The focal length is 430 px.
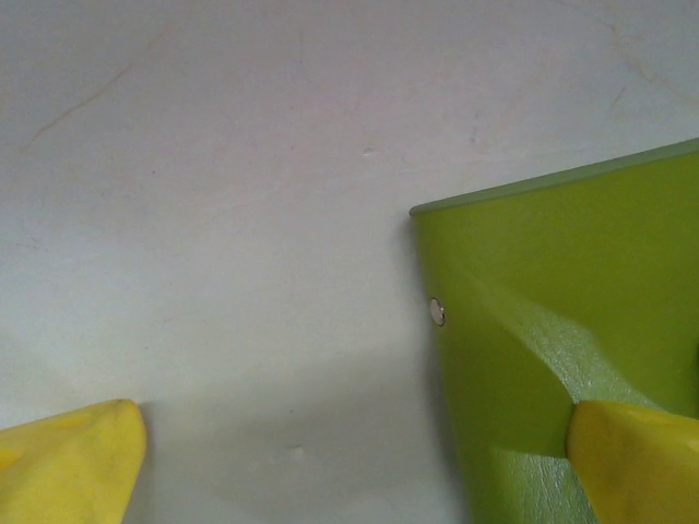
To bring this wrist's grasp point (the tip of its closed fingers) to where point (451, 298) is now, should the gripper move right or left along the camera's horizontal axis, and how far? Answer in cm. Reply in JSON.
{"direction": "right", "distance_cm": 1.9}

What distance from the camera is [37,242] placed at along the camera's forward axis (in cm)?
9.3

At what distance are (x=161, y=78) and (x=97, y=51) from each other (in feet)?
0.045

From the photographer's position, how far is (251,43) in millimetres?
91

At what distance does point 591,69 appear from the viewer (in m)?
0.097

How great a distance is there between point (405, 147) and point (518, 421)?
0.209 ft

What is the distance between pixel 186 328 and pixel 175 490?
4.0 centimetres

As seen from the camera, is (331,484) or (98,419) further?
(331,484)

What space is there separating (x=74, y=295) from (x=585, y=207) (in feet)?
0.363

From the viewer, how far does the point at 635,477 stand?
2.89 inches

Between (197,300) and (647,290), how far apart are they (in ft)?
0.319

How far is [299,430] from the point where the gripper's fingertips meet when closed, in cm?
1.6

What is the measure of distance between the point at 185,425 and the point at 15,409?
0.123 feet

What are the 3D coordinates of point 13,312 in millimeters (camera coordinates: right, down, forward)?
(-74, 11, 94)

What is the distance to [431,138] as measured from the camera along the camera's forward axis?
96 mm

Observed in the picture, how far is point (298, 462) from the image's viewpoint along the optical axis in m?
0.102

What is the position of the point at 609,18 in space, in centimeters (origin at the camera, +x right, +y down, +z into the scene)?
(5.9, -5.5, 9.6)

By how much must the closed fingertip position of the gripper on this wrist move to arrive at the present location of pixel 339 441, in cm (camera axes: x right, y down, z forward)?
(-0.4, 0.8, 0.9)

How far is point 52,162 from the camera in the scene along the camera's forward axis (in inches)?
3.59

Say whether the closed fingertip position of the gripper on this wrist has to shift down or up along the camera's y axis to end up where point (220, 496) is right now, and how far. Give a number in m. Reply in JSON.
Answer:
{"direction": "down", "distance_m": 0.021}

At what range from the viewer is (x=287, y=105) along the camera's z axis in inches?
3.67

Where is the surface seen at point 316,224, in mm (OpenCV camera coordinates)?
(-8, -8, 96)

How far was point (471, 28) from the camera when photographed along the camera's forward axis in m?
0.094
